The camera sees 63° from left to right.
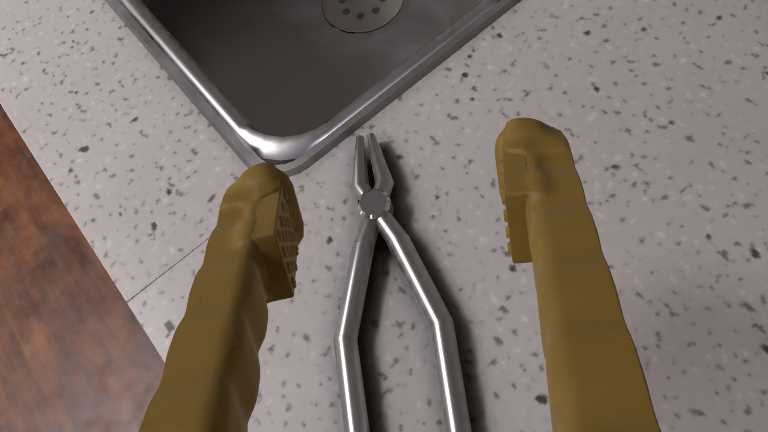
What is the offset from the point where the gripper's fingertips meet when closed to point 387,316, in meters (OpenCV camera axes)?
(-0.002, 0.053, 0.104)

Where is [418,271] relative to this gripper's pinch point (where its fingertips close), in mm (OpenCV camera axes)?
(12, 32, 99)

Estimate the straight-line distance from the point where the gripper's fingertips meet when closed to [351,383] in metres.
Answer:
0.115

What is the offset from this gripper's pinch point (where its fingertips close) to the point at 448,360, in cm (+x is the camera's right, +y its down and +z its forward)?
(2.3, 6.7, 8.1)

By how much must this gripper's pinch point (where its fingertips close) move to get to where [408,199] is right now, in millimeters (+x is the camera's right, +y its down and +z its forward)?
(8, 0, 126)

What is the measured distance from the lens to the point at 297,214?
0.172 metres

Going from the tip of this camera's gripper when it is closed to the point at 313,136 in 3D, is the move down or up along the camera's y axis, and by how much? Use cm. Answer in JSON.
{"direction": "up", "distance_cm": 3.3}

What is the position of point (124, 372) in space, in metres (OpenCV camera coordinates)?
(-0.530, 0.319, 1.275)

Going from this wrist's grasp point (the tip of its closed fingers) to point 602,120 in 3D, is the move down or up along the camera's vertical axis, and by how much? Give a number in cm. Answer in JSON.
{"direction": "up", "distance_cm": 3.8}

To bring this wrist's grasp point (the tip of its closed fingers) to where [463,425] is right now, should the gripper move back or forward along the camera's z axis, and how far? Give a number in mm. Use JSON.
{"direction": "forward", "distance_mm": 71}

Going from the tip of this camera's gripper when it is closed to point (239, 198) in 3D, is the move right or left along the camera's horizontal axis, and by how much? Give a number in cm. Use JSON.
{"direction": "left", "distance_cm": 4.1}

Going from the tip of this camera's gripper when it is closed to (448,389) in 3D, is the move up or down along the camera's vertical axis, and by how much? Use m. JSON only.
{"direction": "down", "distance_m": 0.078}

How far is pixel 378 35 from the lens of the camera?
1.884 feet

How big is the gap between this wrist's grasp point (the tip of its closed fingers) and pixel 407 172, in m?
0.133

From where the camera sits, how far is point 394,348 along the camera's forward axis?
10.64 inches

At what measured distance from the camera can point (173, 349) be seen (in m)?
0.106

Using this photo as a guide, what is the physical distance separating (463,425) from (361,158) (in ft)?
0.430

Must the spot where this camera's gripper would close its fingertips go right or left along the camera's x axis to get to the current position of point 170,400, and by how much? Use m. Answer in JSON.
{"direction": "left", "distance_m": 0.035}
